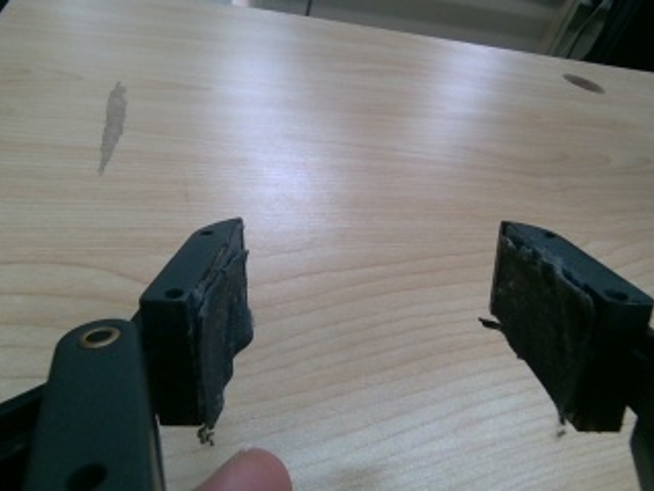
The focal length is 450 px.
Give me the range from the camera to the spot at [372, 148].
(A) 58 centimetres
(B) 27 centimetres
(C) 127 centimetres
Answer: B
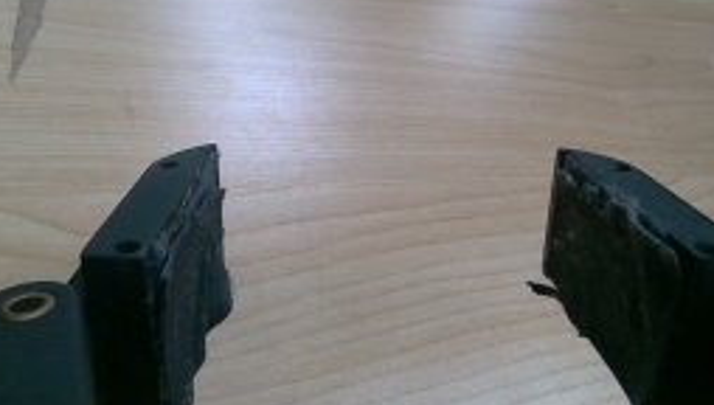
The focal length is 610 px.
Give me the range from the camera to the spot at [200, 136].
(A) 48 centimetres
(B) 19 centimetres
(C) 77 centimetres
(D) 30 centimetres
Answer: B
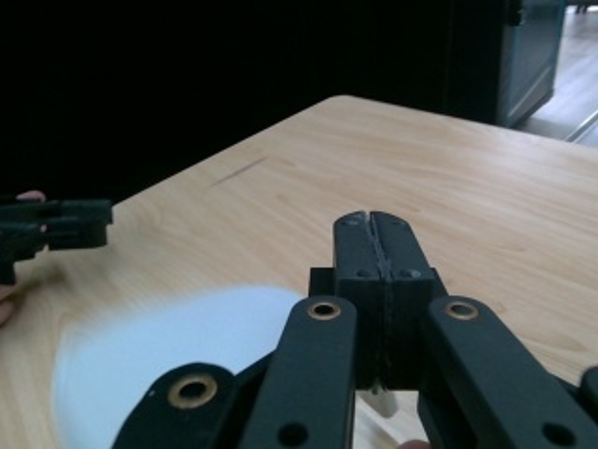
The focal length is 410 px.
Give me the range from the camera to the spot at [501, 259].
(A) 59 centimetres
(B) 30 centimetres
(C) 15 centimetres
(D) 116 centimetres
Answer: B
